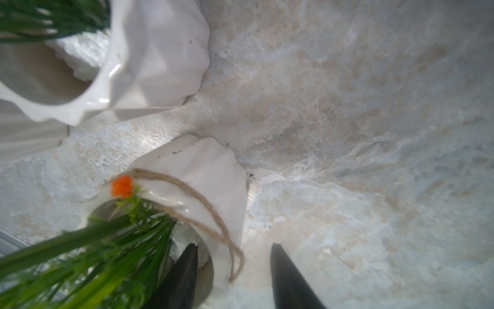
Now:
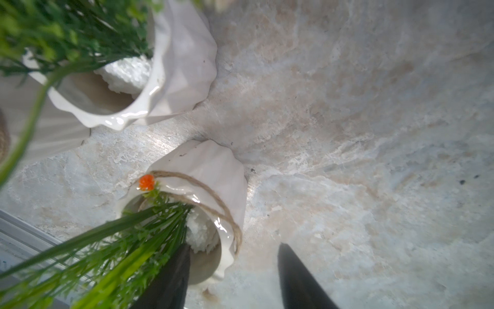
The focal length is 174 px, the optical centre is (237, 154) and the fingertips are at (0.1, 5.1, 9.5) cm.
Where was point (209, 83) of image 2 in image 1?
[200, 73]
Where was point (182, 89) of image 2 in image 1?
[160, 75]
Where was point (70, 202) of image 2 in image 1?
[49, 209]
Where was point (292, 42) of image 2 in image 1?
[299, 23]
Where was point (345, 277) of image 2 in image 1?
[358, 297]
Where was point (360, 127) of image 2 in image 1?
[379, 125]
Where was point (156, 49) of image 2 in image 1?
[114, 11]
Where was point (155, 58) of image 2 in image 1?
[113, 23]
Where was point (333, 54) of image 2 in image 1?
[348, 38]
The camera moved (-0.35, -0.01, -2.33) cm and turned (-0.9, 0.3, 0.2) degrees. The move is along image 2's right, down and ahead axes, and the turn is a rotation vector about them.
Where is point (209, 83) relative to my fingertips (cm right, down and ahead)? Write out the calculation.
Same point in image 1: (200, 73)
Lens distortion: small
Without the rotation = (200, 73) rotated by (0.9, -0.3, -0.2) degrees = (198, 70)
Disparity in y = 70 − 83 = -13 px
Pixels from centre = 70 − 154 = -84 px
Depth = (focal length × move down − pixels from centre × move ahead) / disparity = (174 × (-0.01) − (-84) × (-2.33)) / (-13) = (-1.74 − 195.72) / (-13) = -197.46 / (-13) = 15.2 cm
Right of the camera ≈ -2.5 cm
Down from the camera ≈ -5.8 cm
From the fingertips = (right, down, depth) − fingertips = (-2.5, -5.8, 15.2) − (0.1, 5.1, 9.5) = (-2.6, -10.9, 5.7) cm
Between the fingers? no
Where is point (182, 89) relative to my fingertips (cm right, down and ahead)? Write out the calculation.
Same point in image 1: (160, 75)
Lens distortion: small
Without the rotation = (160, 75) rotated by (0.9, -0.3, -0.2) degrees = (158, 72)
Disparity in x = 158 − 182 = -24 px
Pixels from centre = 158 − 237 = -79 px
Depth = (focal length × move right − pixels from centre × move ahead) / disparity = (174 × (-0.35) − (-79) × (-2.33)) / (-24) = (-60.9 − 184.07) / (-24) = -244.97 / (-24) = 10.2 cm
Right of the camera ≈ -3.3 cm
Down from the camera ≈ -3.6 cm
From the fingertips = (right, down, depth) − fingertips = (-3.3, -3.6, 10.2) − (0.1, 5.1, 9.5) = (-3.4, -8.7, 0.7) cm
Between the fingers? no
